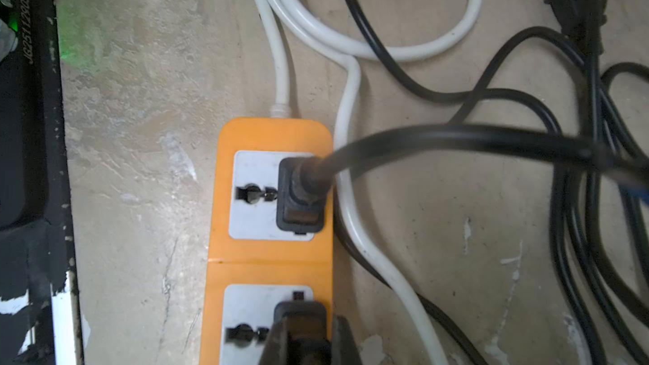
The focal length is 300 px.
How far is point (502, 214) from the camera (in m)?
0.15
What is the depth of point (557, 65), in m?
0.17
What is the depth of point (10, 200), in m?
0.14
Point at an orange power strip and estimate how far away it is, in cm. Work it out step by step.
Pixel: (266, 269)
Edge pixels: (206, 274), (332, 284)
Span in the image = √((332 − 206)² + (284 − 274)²) = 126 px
Real span ≈ 4.8 cm
Distance from the camera = focal length × real span / span in the image = 300 × 4.8 / 126 = 11.4 cm
